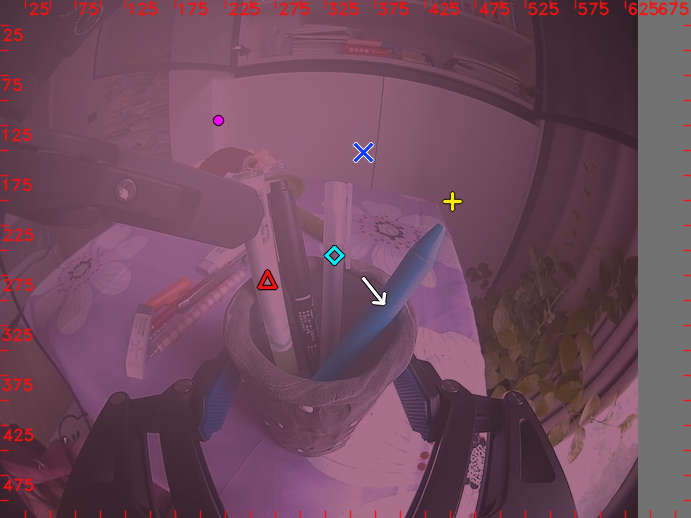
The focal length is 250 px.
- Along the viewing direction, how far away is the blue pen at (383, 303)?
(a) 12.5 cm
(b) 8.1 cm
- (b)
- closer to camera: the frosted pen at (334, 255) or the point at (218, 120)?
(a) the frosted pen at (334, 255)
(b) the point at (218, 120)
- (a)
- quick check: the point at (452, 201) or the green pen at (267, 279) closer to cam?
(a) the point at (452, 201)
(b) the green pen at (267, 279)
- (b)
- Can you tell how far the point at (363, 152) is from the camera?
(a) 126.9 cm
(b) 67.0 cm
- (b)
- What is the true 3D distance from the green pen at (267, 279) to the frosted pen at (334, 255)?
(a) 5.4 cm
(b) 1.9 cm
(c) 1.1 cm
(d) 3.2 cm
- (d)
